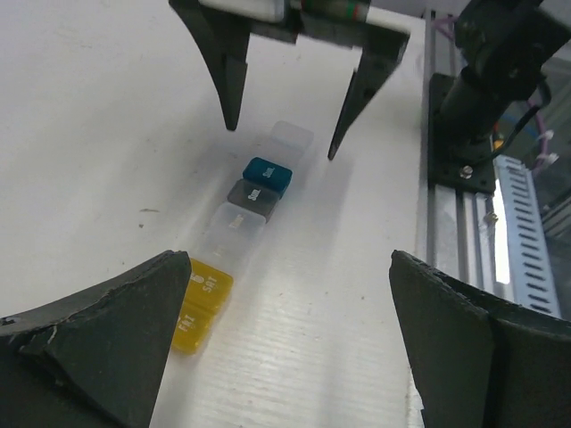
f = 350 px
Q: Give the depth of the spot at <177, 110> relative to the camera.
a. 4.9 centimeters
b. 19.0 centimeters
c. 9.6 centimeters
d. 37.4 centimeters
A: d
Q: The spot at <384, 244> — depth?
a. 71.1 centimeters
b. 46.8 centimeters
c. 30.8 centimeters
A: c
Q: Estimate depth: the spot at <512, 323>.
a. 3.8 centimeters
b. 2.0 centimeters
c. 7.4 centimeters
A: c
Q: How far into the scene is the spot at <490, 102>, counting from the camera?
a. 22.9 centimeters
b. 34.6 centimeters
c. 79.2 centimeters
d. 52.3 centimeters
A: b
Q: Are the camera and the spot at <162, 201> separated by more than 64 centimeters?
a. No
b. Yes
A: a
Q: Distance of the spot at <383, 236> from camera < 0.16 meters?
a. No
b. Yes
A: a
